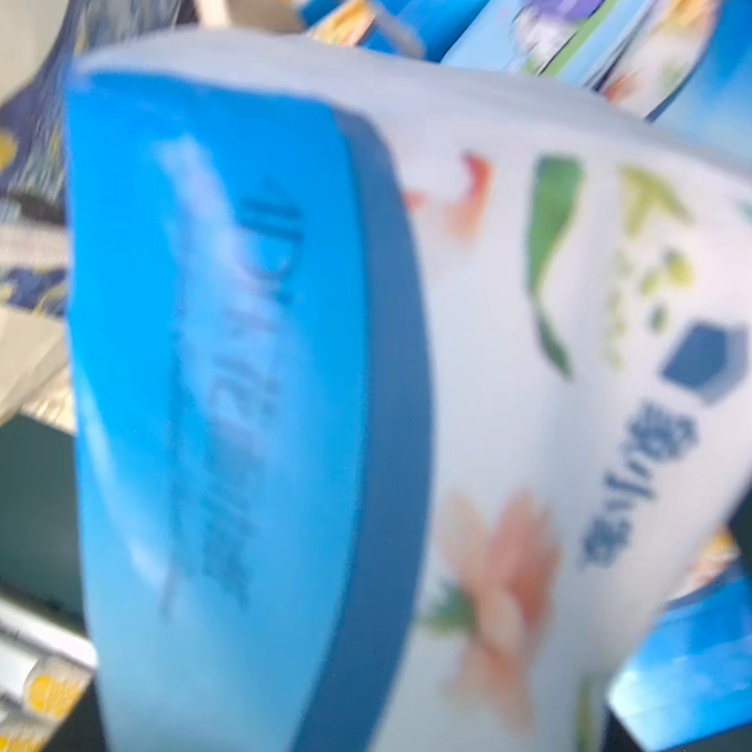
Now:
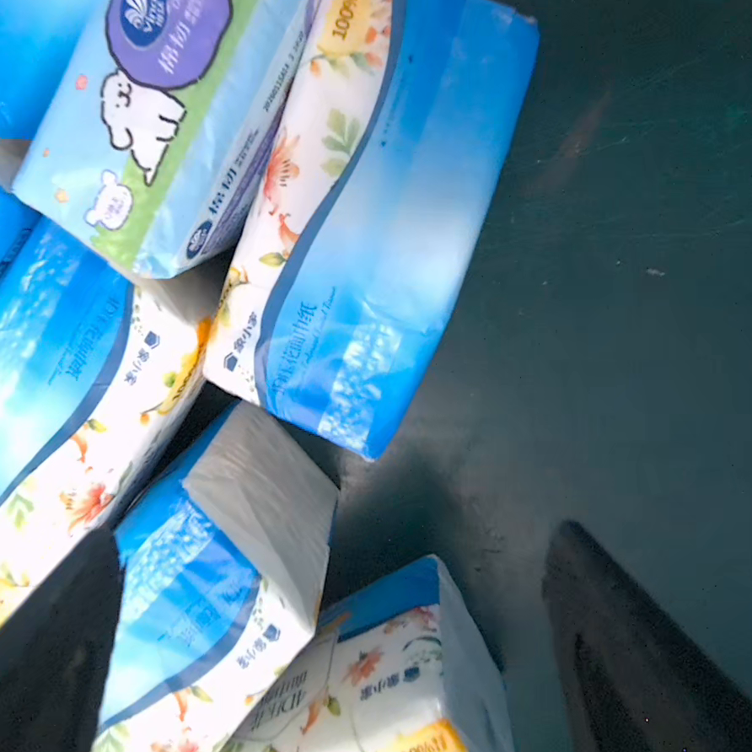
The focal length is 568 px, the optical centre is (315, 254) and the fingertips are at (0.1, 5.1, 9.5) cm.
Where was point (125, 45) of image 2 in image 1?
out of view
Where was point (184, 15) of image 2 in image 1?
out of view
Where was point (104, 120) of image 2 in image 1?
[512, 36]
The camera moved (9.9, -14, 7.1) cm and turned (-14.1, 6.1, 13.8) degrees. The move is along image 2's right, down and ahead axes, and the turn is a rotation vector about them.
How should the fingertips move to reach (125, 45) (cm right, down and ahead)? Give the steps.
In image 1: out of view, so can't triangulate
Estimated depth ≈ 17.4 cm
Right of the camera ≈ -5.9 cm
Down from the camera ≈ -5.9 cm
Offset = (right, down, depth) - fingertips = (-5.9, -5.9, 17.4) - (0.1, 5.1, 9.5) = (-6.0, -11.0, 7.9) cm
Between the fingers? no
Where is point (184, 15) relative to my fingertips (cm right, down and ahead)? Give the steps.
In image 1: out of view, so can't triangulate
Estimated depth ≈ 17.0 cm
Right of the camera ≈ -3.9 cm
Down from the camera ≈ -6.7 cm
Offset = (right, down, depth) - fingertips = (-3.9, -6.7, 17.0) - (0.1, 5.1, 9.5) = (-4.0, -11.8, 7.5) cm
Between the fingers? no
